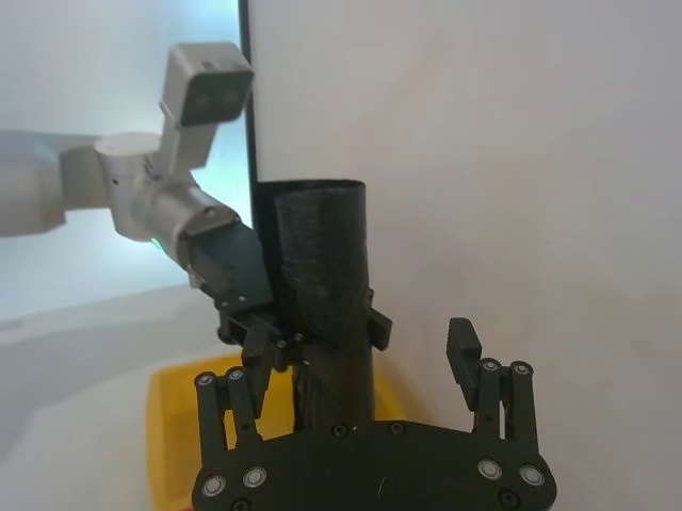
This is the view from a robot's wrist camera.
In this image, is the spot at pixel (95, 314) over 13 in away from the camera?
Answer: Yes
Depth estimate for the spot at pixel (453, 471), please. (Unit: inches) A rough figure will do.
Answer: About 4 in
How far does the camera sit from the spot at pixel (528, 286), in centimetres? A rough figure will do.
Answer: About 31 cm
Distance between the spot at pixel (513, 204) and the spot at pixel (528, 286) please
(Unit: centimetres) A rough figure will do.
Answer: About 6 cm
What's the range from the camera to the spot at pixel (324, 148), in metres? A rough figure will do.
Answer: About 0.59 m
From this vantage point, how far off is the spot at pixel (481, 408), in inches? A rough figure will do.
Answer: About 5 in
